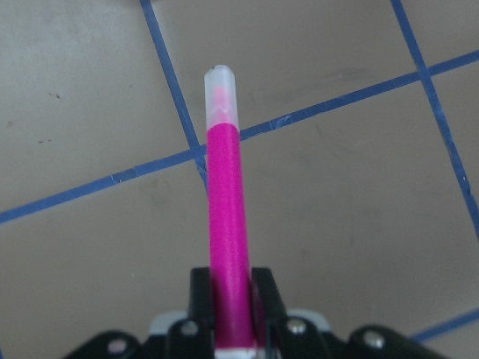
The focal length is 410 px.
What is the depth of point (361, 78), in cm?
40.3
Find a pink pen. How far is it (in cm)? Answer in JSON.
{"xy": [227, 210], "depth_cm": 16.0}
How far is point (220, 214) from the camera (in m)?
0.160
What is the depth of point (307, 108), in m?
0.400
